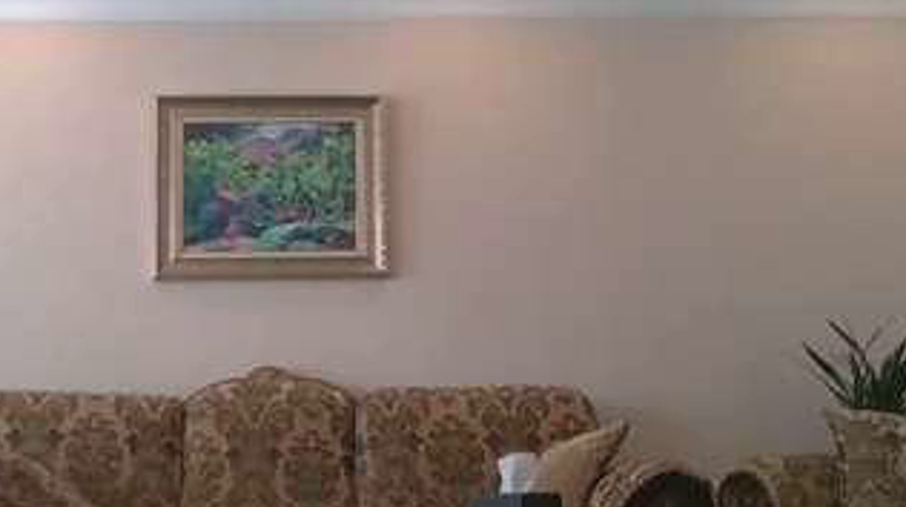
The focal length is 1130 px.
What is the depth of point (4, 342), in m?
3.77
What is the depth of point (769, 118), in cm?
398.4
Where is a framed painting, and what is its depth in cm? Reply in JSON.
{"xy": [268, 181], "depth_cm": 388.2}
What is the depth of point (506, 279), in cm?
385.7
